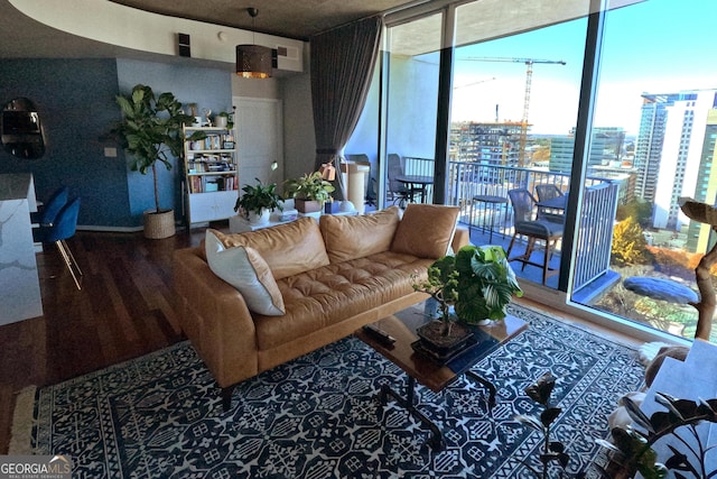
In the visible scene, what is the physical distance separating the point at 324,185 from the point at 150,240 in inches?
116

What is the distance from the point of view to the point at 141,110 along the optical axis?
5.27 metres

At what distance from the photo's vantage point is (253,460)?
185 cm

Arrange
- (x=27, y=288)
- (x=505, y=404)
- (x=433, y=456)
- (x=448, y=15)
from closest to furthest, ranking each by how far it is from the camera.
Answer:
(x=433, y=456) → (x=505, y=404) → (x=27, y=288) → (x=448, y=15)

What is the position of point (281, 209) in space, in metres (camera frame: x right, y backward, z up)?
(-0.70, -3.67, 0.27)

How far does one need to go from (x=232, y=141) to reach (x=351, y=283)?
4281 mm

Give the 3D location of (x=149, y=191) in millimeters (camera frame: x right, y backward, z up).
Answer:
(-3023, -5859, 697)

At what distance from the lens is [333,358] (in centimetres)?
266

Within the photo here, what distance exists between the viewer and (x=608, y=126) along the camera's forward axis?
3150mm

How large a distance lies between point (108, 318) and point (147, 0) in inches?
136

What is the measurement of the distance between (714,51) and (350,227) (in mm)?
2709

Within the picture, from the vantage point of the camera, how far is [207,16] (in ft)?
16.3

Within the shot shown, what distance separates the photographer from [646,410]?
4.32 ft

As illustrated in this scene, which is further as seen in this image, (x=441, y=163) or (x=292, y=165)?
(x=292, y=165)

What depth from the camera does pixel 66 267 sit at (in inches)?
171

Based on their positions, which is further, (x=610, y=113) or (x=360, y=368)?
(x=610, y=113)

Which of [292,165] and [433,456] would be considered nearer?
[433,456]

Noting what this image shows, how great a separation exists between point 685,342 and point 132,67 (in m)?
6.60

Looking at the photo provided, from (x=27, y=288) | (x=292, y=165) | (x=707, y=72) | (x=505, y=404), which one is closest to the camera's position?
(x=505, y=404)

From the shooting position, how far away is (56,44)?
4523 mm

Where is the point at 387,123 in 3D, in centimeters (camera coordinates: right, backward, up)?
(36, -513, 146)

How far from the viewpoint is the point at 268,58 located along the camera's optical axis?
4297mm

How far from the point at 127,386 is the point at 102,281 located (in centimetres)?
208
